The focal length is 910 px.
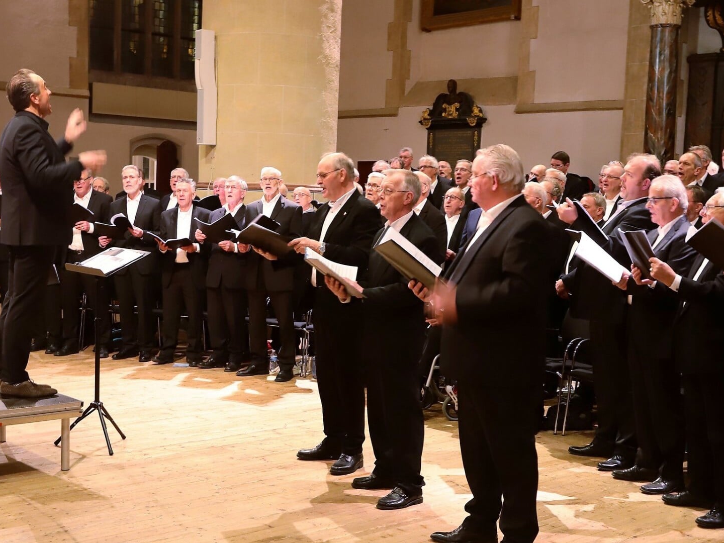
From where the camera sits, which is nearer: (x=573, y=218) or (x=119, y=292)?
(x=573, y=218)

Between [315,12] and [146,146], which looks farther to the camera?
[146,146]

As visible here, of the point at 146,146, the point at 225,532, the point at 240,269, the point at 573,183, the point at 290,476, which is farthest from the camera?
the point at 146,146

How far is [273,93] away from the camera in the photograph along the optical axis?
8077 mm

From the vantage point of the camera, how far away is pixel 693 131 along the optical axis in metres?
11.9

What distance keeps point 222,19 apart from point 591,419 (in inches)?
189

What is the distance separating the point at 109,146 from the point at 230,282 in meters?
9.51

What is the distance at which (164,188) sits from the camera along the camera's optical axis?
16716mm

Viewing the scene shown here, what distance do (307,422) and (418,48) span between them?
10416mm

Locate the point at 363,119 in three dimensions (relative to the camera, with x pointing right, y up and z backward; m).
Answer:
(0.03, 2.64, -15.73)

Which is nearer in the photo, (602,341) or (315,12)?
(602,341)

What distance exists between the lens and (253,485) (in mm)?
4450

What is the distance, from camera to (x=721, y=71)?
38.1ft

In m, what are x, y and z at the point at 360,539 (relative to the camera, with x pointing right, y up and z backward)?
(-0.01, -1.11, -3.75)

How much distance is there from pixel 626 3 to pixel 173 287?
7.66m

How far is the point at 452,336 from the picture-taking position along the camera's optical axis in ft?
11.0

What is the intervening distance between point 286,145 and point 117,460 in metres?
4.01

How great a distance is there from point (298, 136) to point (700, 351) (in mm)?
4938

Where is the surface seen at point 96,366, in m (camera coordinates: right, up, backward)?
(-1.46, -0.52, -4.97)

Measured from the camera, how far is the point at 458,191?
6.76 m

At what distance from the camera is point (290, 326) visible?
7.18 m

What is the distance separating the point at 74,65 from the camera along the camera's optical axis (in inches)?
603

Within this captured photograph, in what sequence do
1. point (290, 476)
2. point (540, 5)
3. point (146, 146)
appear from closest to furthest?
1. point (290, 476)
2. point (540, 5)
3. point (146, 146)
